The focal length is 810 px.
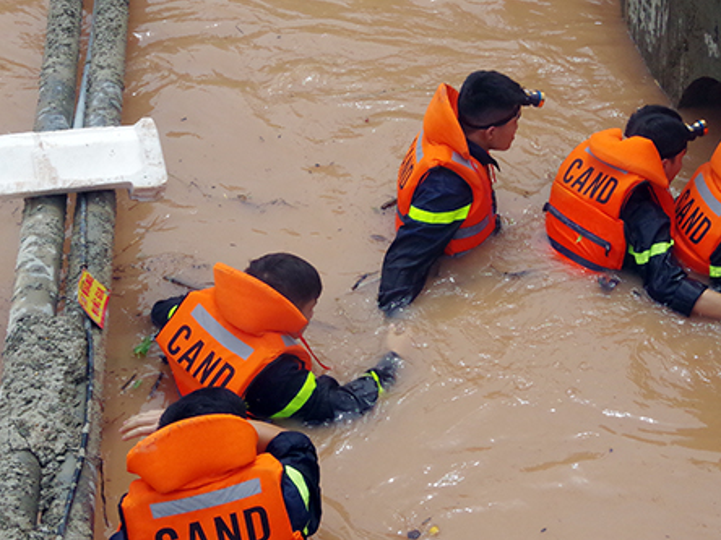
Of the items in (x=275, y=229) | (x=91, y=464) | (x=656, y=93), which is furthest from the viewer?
(x=656, y=93)

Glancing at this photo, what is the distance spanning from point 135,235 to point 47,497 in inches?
82.6

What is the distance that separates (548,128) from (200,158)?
227 centimetres

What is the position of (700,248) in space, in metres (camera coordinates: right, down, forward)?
(1.71, -0.11, 4.03)

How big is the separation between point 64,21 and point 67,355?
3.41 m

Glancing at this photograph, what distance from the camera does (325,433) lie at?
3.51m

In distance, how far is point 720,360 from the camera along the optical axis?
372 cm

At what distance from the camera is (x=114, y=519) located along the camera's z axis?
3.18 meters

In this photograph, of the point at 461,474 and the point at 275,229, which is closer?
the point at 461,474

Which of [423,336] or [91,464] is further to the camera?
[423,336]

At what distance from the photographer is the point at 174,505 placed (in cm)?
246

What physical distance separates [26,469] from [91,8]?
4.93 m

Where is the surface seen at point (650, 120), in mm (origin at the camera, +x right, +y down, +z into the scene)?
(1440, -742, 4018)

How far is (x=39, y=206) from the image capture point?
4.10 metres

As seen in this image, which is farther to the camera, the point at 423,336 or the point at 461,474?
the point at 423,336

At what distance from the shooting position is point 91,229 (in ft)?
13.1

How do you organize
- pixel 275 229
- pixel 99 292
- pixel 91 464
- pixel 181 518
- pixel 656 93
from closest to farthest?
pixel 181 518 < pixel 91 464 < pixel 99 292 < pixel 275 229 < pixel 656 93

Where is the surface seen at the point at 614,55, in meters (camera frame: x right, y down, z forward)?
(1.86, -1.57, 5.93)

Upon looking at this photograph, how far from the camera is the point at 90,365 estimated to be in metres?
3.36

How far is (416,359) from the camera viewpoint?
12.6 ft

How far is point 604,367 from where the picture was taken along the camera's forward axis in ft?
12.2

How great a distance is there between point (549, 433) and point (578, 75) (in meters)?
3.21

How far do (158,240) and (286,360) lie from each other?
66.4 inches
